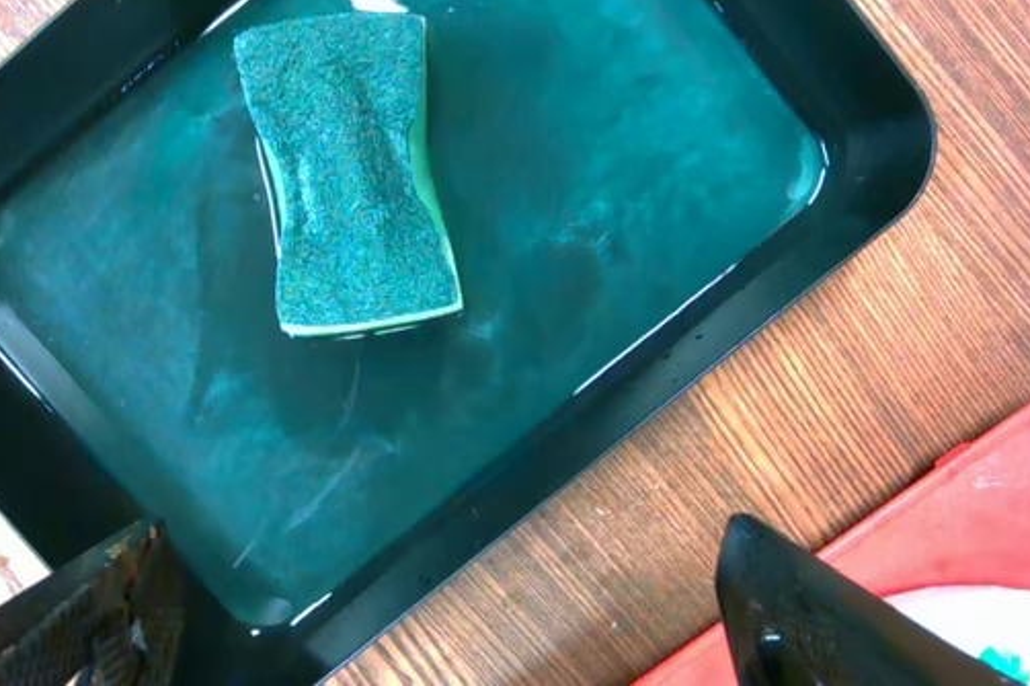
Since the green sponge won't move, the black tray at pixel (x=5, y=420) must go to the right in the image to meet it.
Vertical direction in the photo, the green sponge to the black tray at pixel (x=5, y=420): down.
